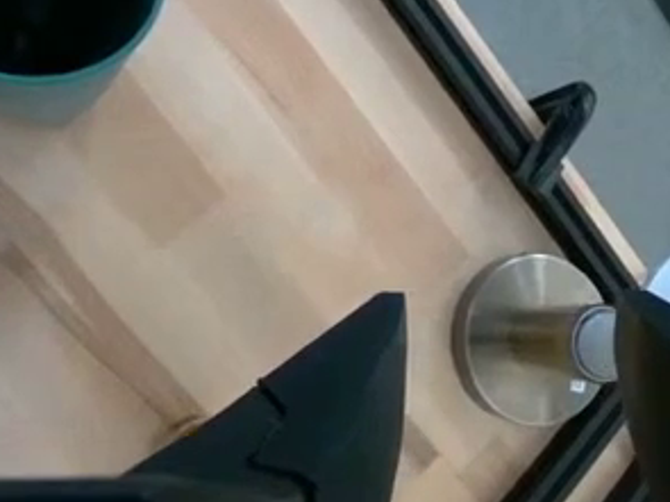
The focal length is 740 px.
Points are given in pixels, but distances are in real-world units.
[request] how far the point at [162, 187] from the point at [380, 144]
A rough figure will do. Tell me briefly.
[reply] Straight line: 118 millimeters.
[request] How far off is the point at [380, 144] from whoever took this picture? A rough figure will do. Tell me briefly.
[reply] 414 millimeters.
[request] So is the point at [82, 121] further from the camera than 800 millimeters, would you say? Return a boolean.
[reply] False
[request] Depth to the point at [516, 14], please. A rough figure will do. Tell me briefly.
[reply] Its depth is about 1448 millimeters.
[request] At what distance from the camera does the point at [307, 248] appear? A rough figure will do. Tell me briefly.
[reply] 397 millimeters or so.
